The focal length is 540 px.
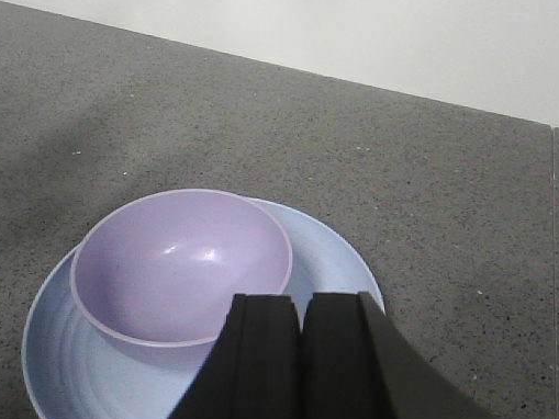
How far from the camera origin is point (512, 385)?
0.357m

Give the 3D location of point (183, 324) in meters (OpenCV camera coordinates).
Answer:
(-0.064, 0.077, 0.373)

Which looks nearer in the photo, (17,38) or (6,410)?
(6,410)

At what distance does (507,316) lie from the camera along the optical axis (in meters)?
0.400

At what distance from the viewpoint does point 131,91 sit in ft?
2.067

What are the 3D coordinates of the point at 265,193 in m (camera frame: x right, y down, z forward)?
(-0.013, -0.015, 0.497)

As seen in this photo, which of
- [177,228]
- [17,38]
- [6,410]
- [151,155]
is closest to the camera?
[6,410]

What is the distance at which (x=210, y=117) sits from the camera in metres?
0.595

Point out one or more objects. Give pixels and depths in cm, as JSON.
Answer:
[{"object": "plate", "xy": [334, 261], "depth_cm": 40.3}, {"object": "bowl", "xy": [181, 261], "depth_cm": 41.0}]

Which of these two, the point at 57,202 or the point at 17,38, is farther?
the point at 17,38

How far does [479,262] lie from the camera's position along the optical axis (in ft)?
1.446

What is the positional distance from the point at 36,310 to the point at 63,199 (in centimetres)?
15.0

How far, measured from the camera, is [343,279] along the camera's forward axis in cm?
39.3

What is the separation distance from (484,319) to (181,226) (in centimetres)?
23.2

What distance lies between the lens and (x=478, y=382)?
1.170 ft

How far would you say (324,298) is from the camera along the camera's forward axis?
0.114 metres

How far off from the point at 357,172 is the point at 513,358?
8.84 inches

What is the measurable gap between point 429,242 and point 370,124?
194 millimetres
